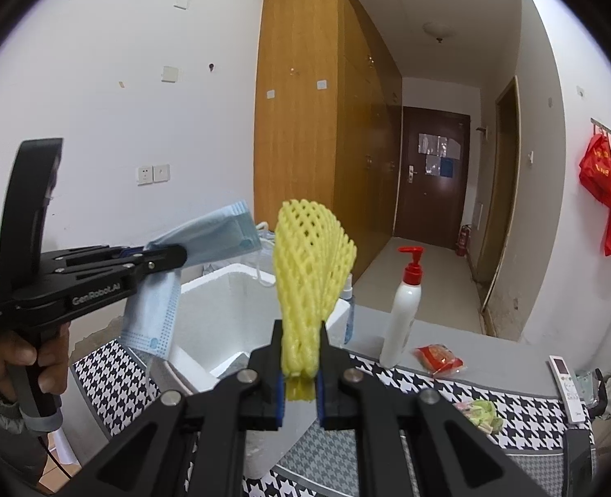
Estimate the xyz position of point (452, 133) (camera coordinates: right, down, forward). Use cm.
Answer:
(213.2, -169.7, 290.1)

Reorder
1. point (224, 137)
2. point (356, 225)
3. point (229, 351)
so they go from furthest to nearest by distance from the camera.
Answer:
point (356, 225) → point (224, 137) → point (229, 351)

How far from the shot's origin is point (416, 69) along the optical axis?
2.59m

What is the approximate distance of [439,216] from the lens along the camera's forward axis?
3360 millimetres

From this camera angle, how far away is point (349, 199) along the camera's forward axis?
1690 mm

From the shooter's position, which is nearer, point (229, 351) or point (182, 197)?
point (229, 351)

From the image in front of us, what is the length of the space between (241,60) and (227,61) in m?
0.14

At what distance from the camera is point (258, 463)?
0.549ft

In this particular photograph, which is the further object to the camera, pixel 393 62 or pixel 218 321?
pixel 393 62

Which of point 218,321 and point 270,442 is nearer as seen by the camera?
point 270,442

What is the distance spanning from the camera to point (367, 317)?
505mm

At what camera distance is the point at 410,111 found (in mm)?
3108

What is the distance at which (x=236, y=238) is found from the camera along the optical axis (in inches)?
7.70

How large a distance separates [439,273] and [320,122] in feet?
6.98

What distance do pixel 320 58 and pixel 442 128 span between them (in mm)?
2670

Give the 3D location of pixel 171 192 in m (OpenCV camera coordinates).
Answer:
(-0.679, -0.293, 1.122)

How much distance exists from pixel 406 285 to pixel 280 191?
136.2cm

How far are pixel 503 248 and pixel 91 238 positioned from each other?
262.9cm

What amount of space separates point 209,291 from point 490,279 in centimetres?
287.3

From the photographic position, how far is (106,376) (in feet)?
0.92

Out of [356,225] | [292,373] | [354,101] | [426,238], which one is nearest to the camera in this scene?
[292,373]

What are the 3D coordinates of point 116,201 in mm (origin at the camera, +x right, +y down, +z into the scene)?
(-829, -222, 863)

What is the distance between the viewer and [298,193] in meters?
1.54
